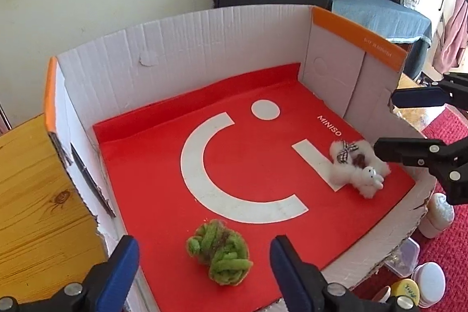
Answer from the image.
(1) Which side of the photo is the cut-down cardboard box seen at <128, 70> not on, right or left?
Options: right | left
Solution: right
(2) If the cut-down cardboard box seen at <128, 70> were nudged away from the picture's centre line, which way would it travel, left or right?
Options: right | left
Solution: left
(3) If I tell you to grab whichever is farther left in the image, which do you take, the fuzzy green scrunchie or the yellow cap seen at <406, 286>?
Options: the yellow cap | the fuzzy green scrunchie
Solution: the fuzzy green scrunchie
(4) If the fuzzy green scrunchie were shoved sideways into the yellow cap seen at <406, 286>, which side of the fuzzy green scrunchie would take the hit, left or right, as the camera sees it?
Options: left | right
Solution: right
